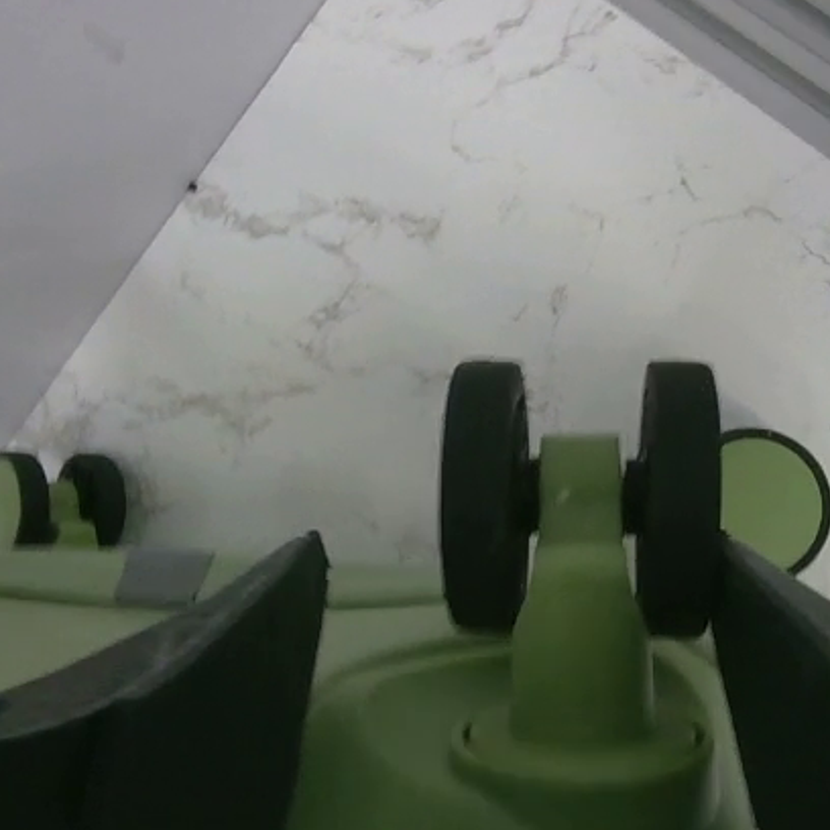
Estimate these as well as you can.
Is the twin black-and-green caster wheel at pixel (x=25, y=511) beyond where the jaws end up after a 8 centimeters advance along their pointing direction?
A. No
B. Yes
B
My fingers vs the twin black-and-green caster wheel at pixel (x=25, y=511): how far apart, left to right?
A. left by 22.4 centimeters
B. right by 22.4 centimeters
A
